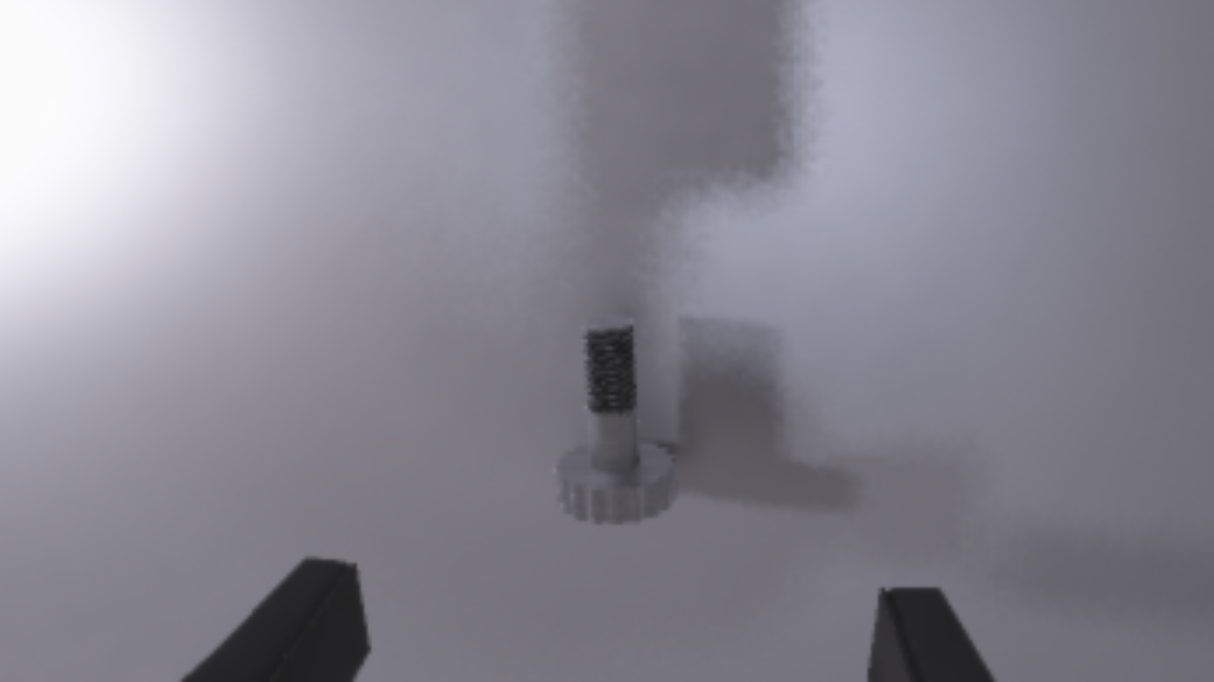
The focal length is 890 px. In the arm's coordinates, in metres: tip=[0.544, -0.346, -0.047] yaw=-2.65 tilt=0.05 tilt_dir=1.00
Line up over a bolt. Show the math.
Bolt: at (617, 459)
Going straight down, the gripper lands at: (640, 516)
Error right in the image ≈ -0.004 m
Error up in the image ≈ 0.008 m
Image right, in the arm's axes = (cos(yaw), sin(yaw)) = (cos(-2.65), sin(-2.65)) = (-0.882, -0.472)
Image up, in the arm's axes = (-sin(yaw), cos(yaw)) = (0.472, -0.882)
Move = error right × image right + error up × image up = -0.004 × (-0.882, -0.472) + 0.008 × (0.472, -0.882) = (0.007, -0.005) m
New position = tip + move = (0.544, -0.346) + (0.007, -0.005) = (0.551, -0.351) m
Distance to move = √(0.007² + (-0.005)²) = 0.009 m
Lined up to begin with (within 0.02 m)? 0.009 < 0.02, so yes
